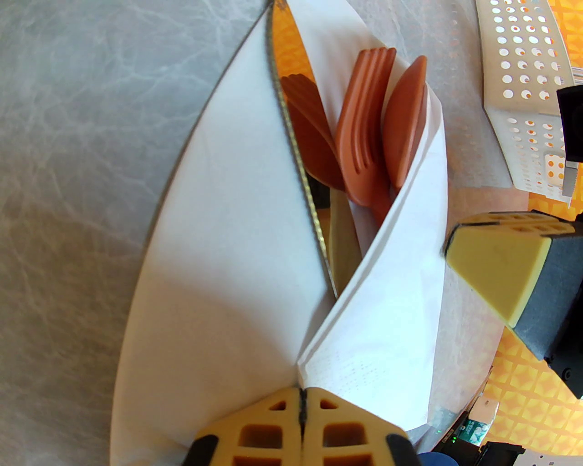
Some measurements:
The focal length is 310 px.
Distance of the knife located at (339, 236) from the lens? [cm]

8.7

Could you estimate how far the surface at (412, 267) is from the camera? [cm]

10.0

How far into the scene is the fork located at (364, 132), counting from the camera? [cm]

7.9

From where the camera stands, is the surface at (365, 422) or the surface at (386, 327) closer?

surface at (365, 422)

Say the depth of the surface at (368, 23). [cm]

8.5

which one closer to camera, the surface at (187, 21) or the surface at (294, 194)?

surface at (187, 21)

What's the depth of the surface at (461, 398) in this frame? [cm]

33.7

